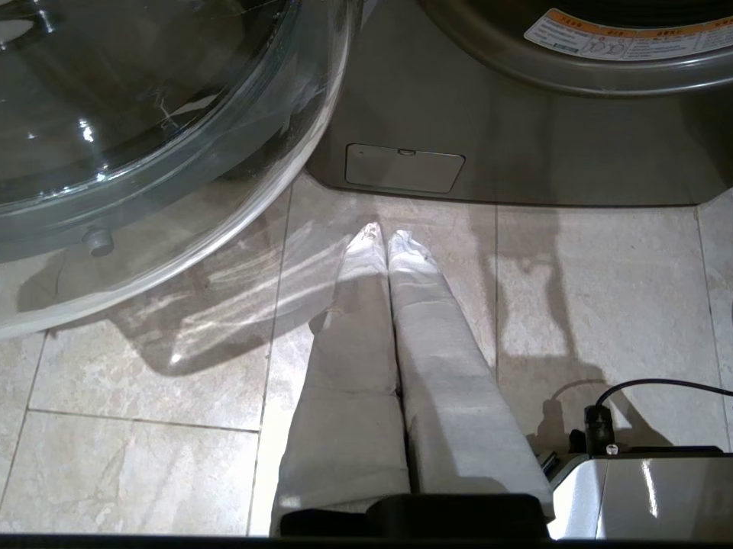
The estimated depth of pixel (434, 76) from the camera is 55.4 centimeters.
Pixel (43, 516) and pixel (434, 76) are 75.5 centimeters apart.
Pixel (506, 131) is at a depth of 63.8 centimeters.
